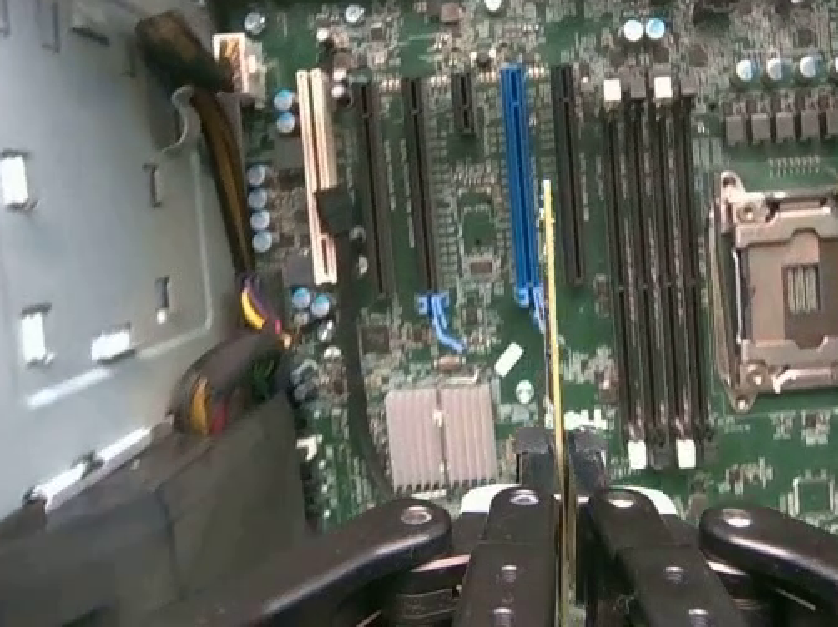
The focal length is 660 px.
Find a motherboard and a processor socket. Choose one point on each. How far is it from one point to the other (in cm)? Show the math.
Motherboard: at (780, 300), depth ≈ 27.6 cm
Processor socket: at (800, 255), depth ≈ 27.5 cm
Gap in the image plane ≈ 2.1 cm
Depth gap = 27.6 - 27.5 = 0.1 cm
Distance = sqrt(gap in the image plane^2 + depth gap^2) = sqrt(2.1^2 + 0.1^2) = 2.1 cm
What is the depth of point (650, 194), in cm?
27.6
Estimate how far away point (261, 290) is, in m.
0.253
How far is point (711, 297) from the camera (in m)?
0.278
